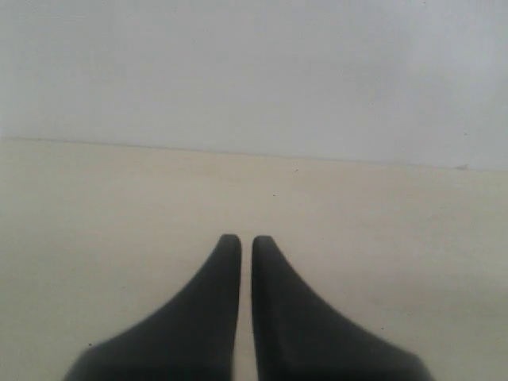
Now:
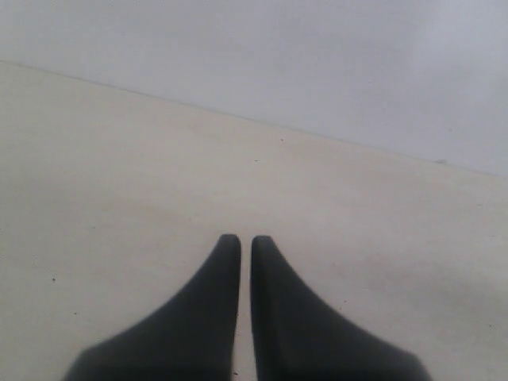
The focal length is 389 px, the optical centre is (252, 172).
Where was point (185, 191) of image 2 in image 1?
[209, 237]
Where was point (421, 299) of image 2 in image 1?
[463, 314]
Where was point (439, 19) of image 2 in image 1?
[432, 29]
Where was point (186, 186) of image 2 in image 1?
[210, 232]
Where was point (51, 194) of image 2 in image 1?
[82, 260]
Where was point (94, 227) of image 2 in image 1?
[125, 286]
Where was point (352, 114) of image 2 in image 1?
[364, 134]
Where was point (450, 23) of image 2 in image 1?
[444, 31]
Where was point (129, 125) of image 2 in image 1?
[149, 180]
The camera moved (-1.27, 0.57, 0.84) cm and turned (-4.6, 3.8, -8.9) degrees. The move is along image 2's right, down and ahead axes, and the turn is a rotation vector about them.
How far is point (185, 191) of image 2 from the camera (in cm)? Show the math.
Match in image 1: (209, 237)
Lens distortion: small
With the camera's turn undone = (209, 237) rotated by (4.6, -3.8, 8.9) degrees = (176, 196)
Shift in x = 176 - 185 = -9 px, too small to triangulate
Depth by eye: about 46.3 cm
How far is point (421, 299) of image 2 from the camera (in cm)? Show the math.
Match in image 1: (463, 314)
Lens distortion: small
With the camera's turn undone = (463, 314) rotated by (4.6, -3.8, 8.9) degrees = (405, 303)
Shift in x = 405 - 421 = -16 px
Pixels from centre = 405 - 252 = 153 px
Depth = (focal length * move right - pixels from centre * move ahead) / shift = (389 * (-1.27) - 153 * 0.84) / (-16) = (-494.03 - 128.52) / (-16) = -622.55 / (-16) = 38.9 cm
